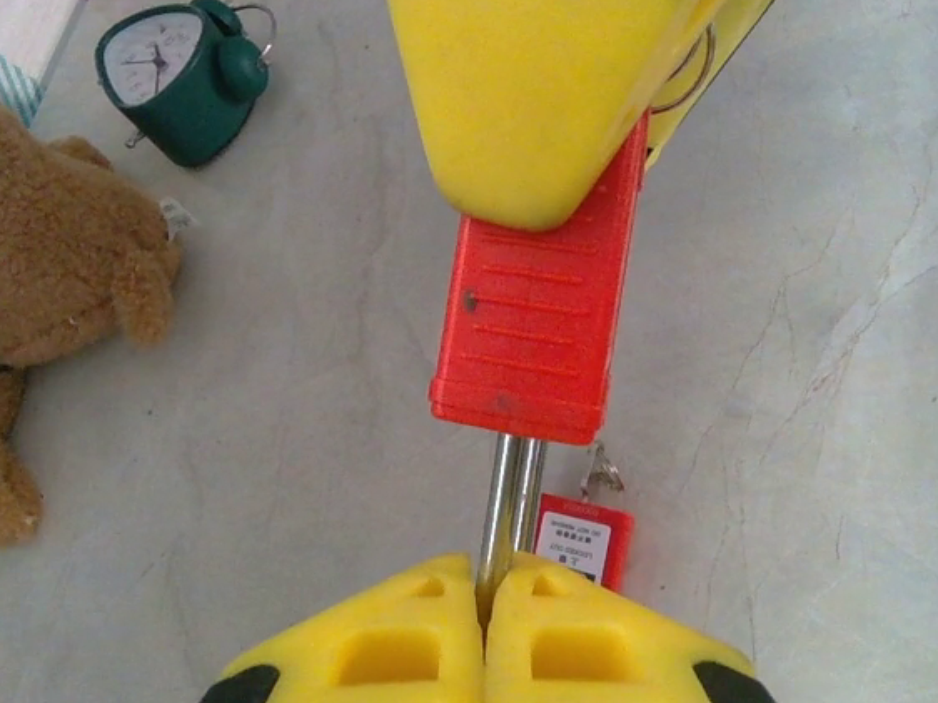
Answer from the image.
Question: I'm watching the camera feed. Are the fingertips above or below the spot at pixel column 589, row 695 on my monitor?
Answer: above

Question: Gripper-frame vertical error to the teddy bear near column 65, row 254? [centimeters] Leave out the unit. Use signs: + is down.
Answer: 3

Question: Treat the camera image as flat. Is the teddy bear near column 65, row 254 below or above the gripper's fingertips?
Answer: above

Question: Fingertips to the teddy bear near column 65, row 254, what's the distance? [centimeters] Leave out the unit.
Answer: 32

